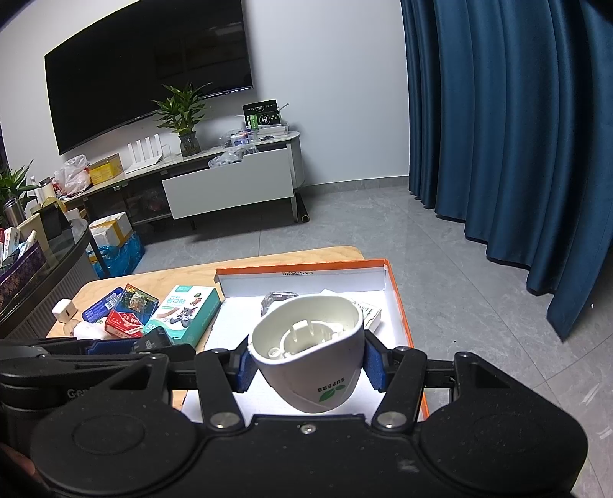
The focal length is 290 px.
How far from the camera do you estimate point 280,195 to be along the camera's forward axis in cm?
127.2

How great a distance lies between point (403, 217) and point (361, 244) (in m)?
0.35

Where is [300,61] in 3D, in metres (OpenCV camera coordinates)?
(-0.040, -1.147, 1.281)

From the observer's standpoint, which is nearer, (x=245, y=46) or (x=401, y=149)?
(x=245, y=46)

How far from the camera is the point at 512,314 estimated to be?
0.76 meters

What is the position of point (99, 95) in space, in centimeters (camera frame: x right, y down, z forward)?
(-125.4, -104.6, 112.9)

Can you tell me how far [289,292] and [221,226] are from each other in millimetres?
1305

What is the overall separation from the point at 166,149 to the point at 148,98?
1.136 feet

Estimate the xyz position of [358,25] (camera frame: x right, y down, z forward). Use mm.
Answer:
(284, -1365, 1152)

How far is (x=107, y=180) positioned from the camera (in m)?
1.31

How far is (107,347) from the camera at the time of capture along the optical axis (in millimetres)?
170

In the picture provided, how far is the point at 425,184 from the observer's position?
1.43 m

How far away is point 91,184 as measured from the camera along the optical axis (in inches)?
50.88

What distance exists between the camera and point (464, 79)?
35.58 inches

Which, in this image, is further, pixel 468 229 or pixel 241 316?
pixel 468 229

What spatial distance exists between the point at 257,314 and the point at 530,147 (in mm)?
1008

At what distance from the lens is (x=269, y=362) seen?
0.10 meters

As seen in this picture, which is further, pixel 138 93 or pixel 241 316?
pixel 138 93

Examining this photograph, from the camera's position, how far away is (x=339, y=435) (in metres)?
0.05

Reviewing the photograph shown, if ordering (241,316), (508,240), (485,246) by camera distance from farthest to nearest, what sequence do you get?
(485,246)
(508,240)
(241,316)

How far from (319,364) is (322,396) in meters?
0.02

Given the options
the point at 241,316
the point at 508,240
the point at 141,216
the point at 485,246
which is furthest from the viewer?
the point at 141,216

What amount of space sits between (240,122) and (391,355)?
1.67 meters
